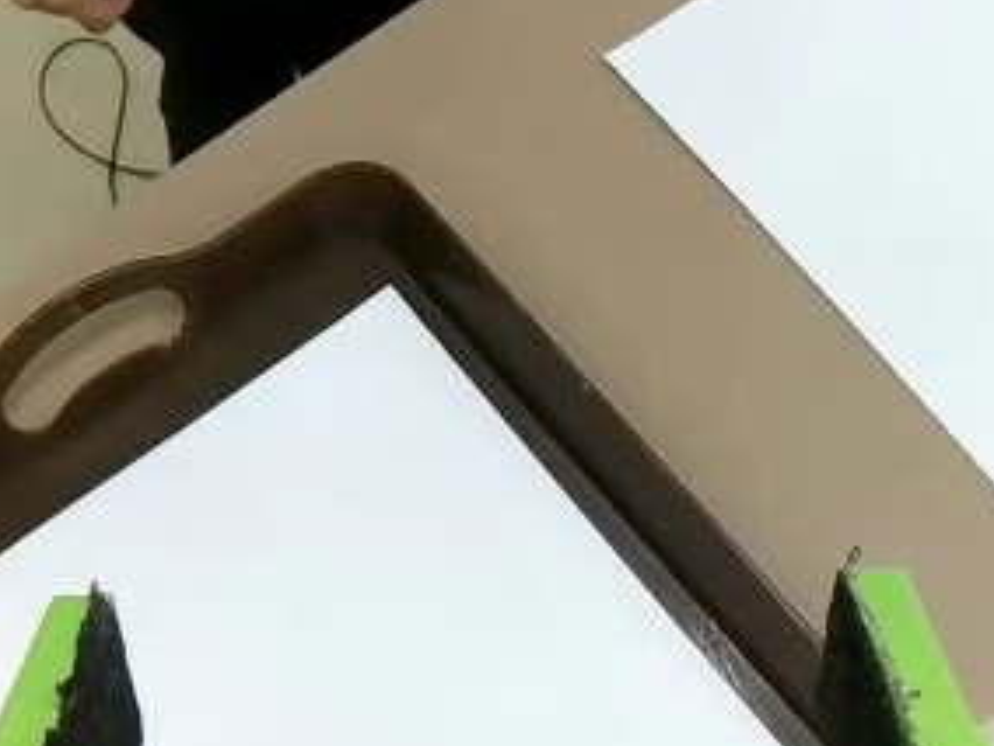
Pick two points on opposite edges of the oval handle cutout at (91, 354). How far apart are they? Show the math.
Real size: about 8.7 cm
Edge pixels: (4, 416), (176, 295)
Apparent size = sqrt((176 - 4)^2 + (416 - 295)^2) = 210 px
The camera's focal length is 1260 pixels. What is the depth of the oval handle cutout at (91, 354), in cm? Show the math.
Distance = focal length * real size / apparent size = 1260 * 8.7 / 210 = 52.2 cm
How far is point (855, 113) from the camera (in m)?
0.556
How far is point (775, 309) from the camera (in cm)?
51.3
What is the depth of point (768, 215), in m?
0.533
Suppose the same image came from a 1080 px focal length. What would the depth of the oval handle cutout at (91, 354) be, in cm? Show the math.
Distance = focal length * real size / apparent size = 1080 * 8.7 / 210 = 44.7 cm
